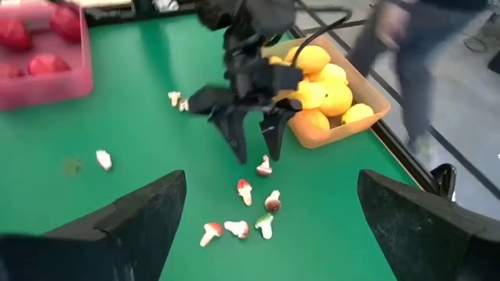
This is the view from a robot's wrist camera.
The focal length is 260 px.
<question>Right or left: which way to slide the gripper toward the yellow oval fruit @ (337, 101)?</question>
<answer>right</answer>
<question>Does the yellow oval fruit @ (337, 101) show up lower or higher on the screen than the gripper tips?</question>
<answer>higher</answer>
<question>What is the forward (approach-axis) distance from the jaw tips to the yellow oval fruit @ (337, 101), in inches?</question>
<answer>15.5</answer>
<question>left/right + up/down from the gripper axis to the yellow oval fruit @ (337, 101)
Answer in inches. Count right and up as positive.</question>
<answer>(6.3, -1.9)</answer>
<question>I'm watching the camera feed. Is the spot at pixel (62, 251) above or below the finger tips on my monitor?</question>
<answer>below</answer>
